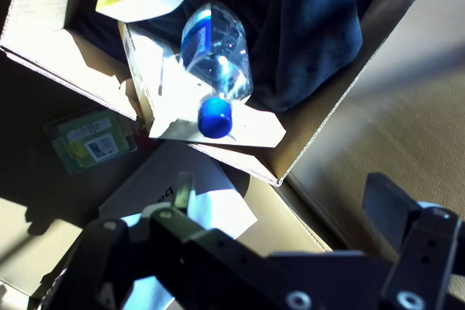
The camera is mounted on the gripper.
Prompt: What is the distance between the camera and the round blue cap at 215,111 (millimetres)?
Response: 257 millimetres.

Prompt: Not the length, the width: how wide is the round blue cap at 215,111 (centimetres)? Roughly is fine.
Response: 3 centimetres.

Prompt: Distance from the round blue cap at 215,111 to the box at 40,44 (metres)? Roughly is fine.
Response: 0.21 metres.

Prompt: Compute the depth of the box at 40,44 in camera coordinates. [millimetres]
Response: 328 millimetres.

